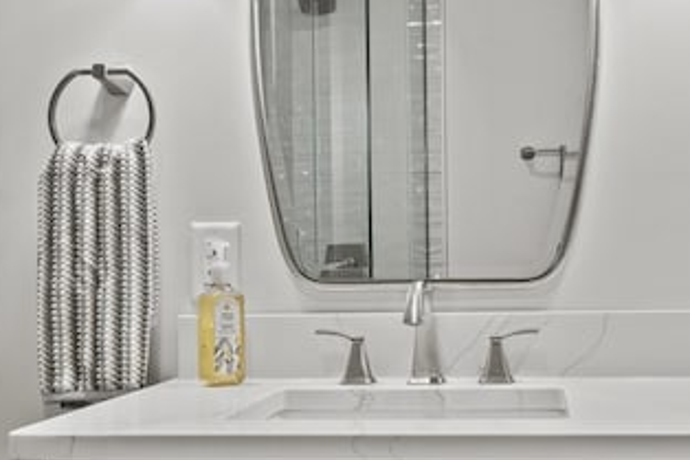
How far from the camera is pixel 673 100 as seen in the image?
1550mm

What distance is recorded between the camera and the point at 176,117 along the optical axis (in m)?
1.71

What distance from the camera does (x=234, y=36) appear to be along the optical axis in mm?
1691

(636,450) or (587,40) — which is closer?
(636,450)

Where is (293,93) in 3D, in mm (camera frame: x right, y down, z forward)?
(-79, -214, 1659)

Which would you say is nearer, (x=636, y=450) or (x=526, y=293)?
(x=636, y=450)

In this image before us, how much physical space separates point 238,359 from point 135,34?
1.82ft

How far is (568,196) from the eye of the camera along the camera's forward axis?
1.56 m

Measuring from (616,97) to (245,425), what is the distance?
78 centimetres

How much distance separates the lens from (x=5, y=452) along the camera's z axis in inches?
68.1

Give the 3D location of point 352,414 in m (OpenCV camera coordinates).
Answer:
(0.01, 0.27, 1.53)

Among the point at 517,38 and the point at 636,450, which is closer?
the point at 636,450

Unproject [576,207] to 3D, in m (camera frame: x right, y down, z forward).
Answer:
(0.36, -0.03, 1.56)

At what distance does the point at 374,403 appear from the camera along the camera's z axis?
5.02 feet

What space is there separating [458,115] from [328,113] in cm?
21

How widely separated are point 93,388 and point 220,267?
257 mm

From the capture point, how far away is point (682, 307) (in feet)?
5.05

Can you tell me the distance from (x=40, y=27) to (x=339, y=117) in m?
0.52

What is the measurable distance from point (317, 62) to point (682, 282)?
0.66 meters

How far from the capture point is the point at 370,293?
1636mm

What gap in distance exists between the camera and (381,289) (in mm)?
1631
